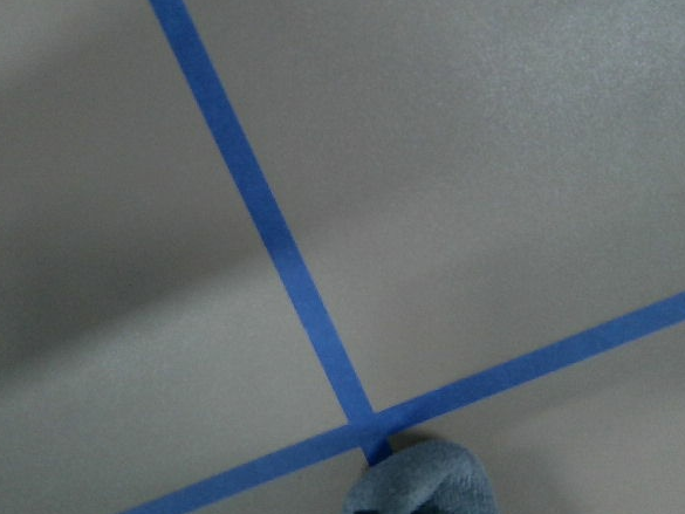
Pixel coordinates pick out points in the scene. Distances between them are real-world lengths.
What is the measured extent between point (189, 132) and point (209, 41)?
0.03m

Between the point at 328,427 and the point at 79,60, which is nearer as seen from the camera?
the point at 79,60

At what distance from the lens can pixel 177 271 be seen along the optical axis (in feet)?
0.62

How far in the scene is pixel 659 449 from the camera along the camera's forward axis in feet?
0.65

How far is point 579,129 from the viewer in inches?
6.91

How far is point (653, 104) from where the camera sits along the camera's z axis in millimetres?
173

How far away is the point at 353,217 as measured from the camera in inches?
7.21

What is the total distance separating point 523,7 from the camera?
6.63 inches

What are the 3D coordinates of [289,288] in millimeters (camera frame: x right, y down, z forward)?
(-18, 11, 189)

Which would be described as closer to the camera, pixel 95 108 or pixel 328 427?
pixel 95 108

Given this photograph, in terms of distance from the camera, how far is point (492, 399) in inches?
7.67

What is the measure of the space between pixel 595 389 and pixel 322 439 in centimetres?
9.9

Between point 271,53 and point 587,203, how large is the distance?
4.53 inches

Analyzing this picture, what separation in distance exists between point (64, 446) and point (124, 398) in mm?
31

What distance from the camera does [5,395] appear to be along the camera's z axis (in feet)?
0.66

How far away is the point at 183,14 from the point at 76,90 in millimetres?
43

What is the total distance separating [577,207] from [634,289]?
3.5cm

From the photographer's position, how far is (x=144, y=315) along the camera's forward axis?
0.631 ft

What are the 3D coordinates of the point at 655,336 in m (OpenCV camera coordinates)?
(0.109, 0.028, 0.189)

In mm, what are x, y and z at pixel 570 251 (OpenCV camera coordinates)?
(77, -2, 184)
